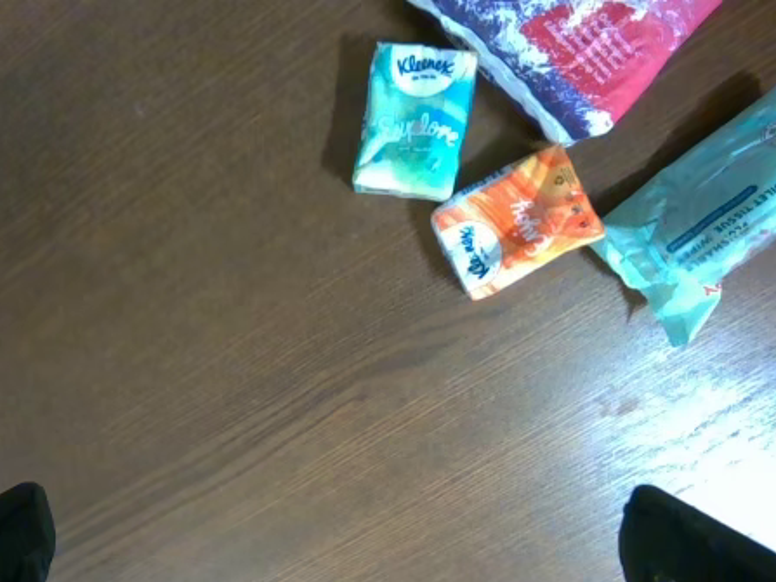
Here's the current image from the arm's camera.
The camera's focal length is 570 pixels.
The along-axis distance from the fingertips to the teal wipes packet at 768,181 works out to 202 mm.
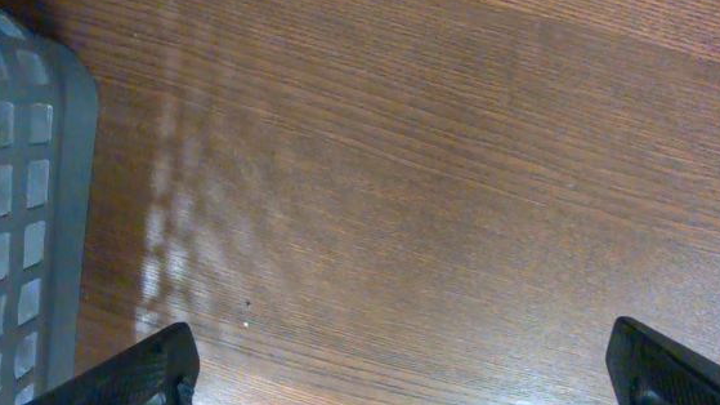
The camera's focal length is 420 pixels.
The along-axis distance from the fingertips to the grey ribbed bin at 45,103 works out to 153 mm.
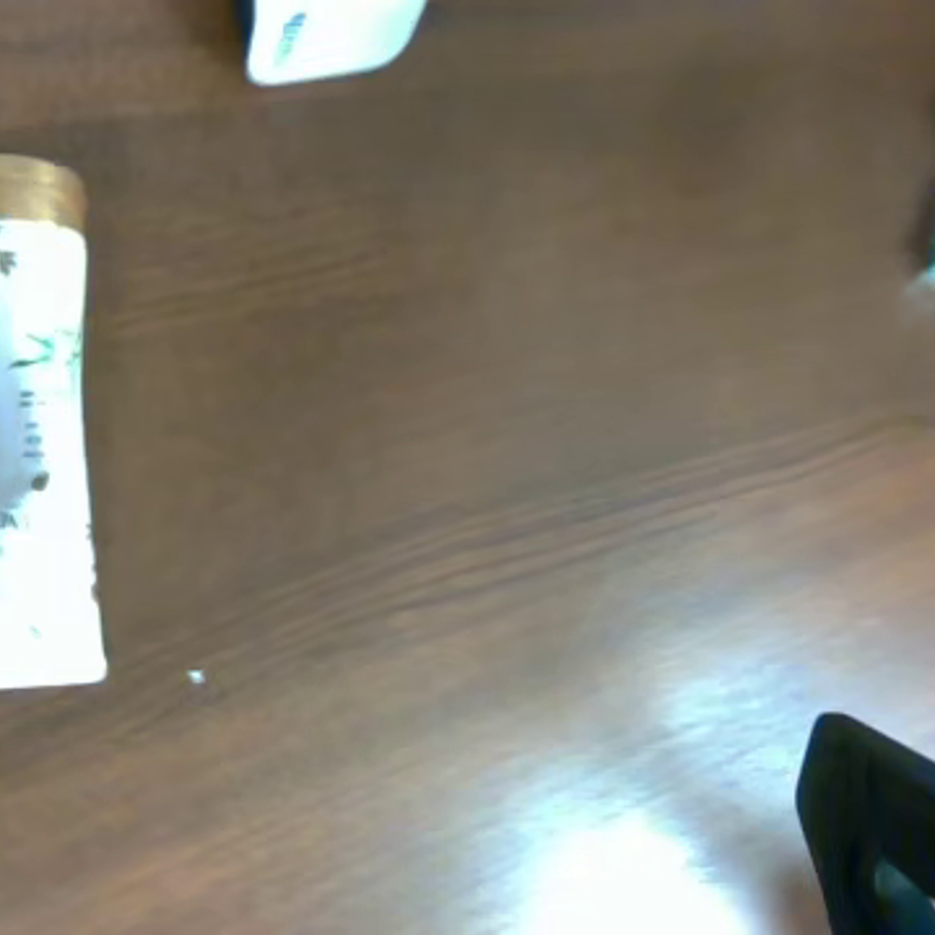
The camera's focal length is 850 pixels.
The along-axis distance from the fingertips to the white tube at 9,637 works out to 194 mm.
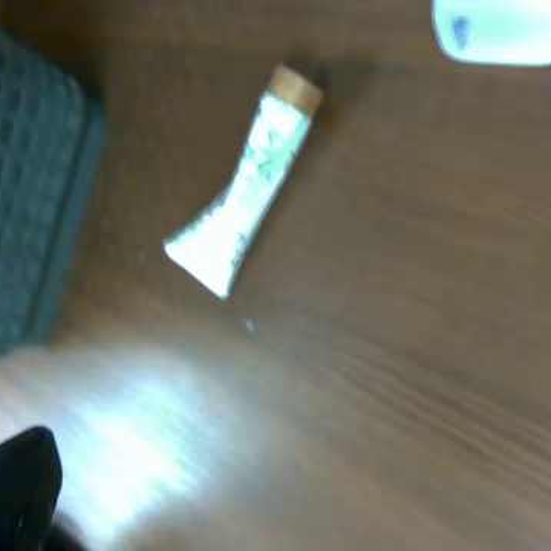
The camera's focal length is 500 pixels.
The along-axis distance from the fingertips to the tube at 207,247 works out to 358 mm.
